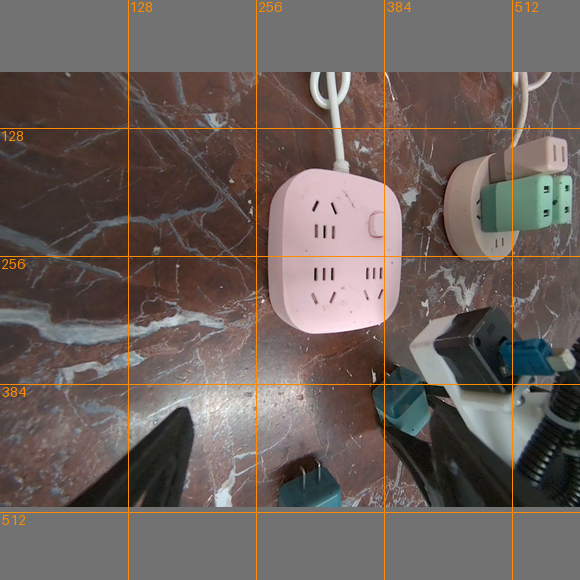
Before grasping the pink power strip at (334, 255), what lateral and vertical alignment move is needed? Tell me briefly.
About 16 mm to the right and 25 mm up.
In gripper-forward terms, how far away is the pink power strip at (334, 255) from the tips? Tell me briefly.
93 mm.
